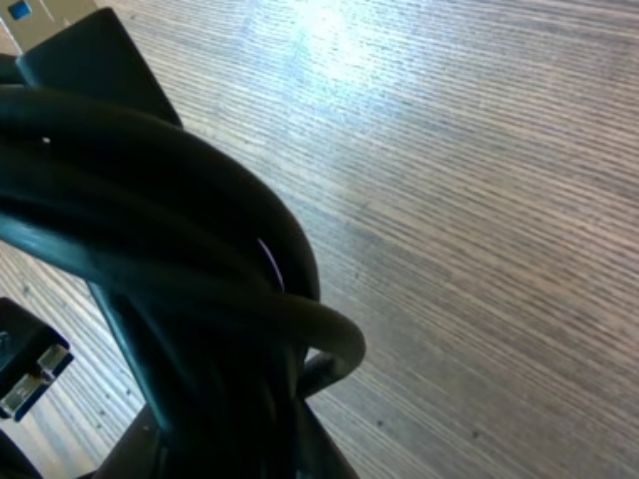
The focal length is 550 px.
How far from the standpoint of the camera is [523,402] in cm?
22.8

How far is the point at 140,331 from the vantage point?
0.248 ft

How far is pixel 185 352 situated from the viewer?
0.255 ft

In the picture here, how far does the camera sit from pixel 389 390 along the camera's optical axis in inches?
10.02

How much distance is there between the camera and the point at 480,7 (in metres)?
0.23

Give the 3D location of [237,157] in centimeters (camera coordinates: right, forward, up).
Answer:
(-4.5, 29.0, 4.4)

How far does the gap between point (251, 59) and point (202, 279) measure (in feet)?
0.76

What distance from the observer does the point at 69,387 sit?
1.230ft

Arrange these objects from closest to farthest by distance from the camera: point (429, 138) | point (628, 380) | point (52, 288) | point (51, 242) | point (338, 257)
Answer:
point (51, 242)
point (628, 380)
point (429, 138)
point (338, 257)
point (52, 288)

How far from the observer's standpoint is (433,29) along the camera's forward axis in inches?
9.35

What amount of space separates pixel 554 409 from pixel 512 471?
0.102 feet

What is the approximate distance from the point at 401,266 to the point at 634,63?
11.2 centimetres

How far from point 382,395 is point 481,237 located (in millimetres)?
84

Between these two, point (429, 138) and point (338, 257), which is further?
point (338, 257)

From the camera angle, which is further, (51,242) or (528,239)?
(528,239)

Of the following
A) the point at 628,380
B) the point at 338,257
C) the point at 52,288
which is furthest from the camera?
the point at 52,288

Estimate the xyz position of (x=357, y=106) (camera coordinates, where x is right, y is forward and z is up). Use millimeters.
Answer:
(16, 256, 61)

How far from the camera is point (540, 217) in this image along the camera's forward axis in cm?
22.2

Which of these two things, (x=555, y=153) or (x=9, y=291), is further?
(x=9, y=291)

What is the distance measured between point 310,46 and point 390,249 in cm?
10.6

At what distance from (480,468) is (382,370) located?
0.05 m

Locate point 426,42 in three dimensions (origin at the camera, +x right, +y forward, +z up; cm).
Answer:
(4.4, 23.9, 8.4)

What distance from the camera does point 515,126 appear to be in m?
0.22
